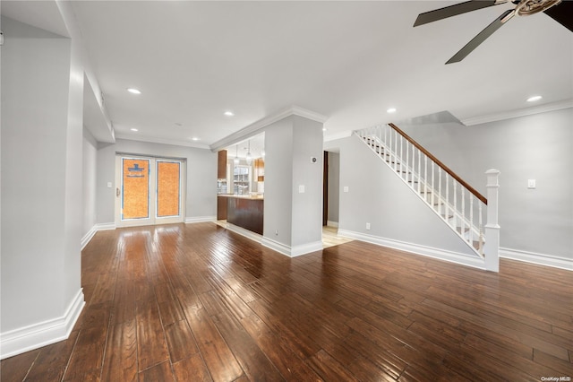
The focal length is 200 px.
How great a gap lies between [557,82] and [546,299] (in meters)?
2.68

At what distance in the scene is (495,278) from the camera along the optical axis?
2.78m

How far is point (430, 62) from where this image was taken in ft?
7.43

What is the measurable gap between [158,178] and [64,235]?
538cm

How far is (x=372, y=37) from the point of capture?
1.89 m

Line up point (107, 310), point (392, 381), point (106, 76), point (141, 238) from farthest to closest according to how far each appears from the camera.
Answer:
point (141, 238), point (106, 76), point (107, 310), point (392, 381)

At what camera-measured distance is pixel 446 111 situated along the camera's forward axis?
3955mm

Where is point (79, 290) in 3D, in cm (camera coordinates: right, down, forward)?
(-199, 96, 197)

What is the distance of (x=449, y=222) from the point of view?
3543mm

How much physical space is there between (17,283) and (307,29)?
2954 millimetres

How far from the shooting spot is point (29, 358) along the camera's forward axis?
1395mm

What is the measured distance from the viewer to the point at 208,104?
3496 millimetres

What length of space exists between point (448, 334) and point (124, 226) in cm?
730

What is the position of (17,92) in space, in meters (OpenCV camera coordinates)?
(-1.90, -0.69, 1.44)

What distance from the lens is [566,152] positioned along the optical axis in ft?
10.4

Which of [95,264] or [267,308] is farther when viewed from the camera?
[95,264]

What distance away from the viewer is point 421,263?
331 cm

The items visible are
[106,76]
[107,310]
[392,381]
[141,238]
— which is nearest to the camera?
[392,381]

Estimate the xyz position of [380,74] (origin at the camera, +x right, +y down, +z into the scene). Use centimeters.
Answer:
(116, -143, 252)

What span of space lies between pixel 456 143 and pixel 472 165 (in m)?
0.55

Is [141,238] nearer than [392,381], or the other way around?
[392,381]

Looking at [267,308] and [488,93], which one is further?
[488,93]

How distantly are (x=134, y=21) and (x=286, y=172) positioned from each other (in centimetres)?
261
